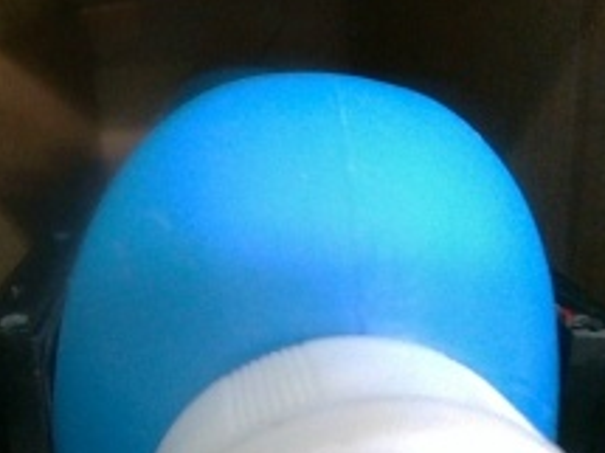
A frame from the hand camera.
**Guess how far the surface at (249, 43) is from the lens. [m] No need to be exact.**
0.21 metres.

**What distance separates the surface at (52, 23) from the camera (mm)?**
160 millimetres.

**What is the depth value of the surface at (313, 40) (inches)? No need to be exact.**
9 inches.

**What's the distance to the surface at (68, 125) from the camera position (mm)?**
170 millimetres.

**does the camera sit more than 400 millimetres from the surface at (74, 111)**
Nope.

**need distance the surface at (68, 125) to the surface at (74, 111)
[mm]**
8 millimetres.

